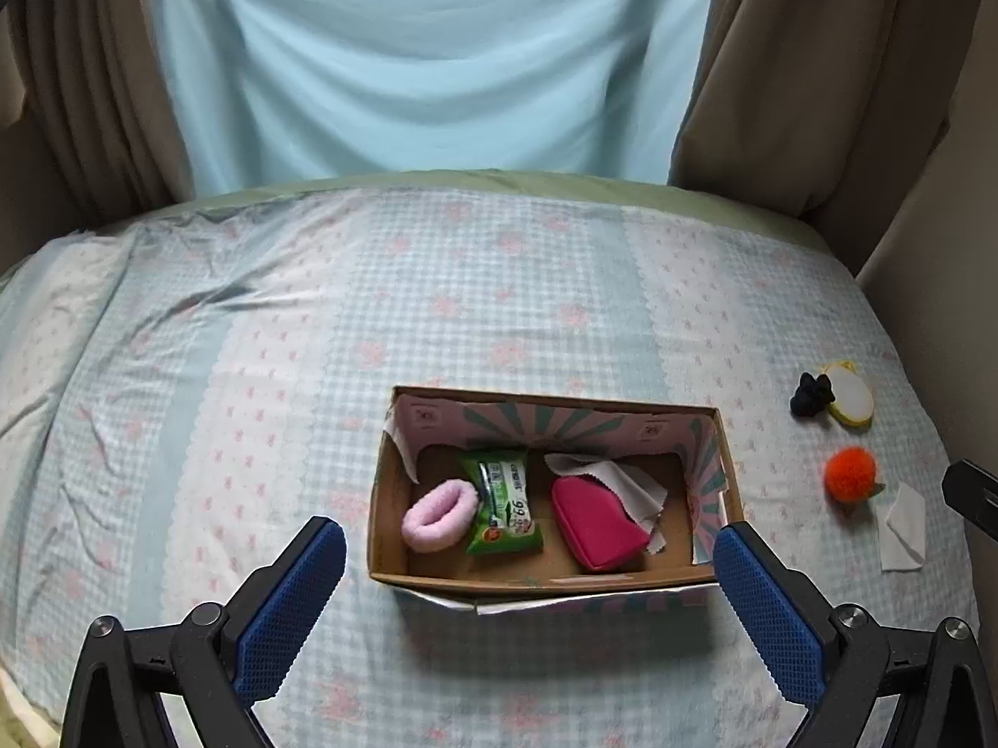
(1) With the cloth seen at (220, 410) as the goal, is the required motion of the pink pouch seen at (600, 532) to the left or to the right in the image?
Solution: left
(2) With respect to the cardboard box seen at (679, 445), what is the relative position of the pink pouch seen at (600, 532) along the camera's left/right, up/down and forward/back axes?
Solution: left: 9.9 centimeters, then down: 7.3 centimeters, then back: 7.2 centimeters
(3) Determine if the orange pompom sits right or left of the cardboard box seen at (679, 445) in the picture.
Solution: right
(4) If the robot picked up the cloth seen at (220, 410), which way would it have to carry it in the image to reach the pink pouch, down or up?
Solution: down
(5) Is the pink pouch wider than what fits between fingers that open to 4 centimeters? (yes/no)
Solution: yes
